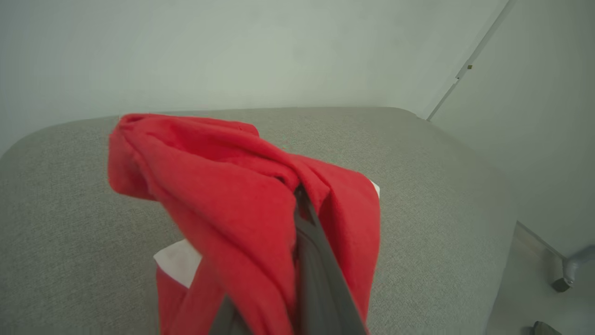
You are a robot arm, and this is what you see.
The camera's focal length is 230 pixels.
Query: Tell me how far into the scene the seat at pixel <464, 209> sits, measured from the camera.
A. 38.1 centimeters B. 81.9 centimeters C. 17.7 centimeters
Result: A.
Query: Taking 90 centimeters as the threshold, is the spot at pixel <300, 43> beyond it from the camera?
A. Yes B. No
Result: B.
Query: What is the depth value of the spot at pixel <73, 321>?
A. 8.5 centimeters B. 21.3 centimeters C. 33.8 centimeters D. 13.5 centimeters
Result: D.
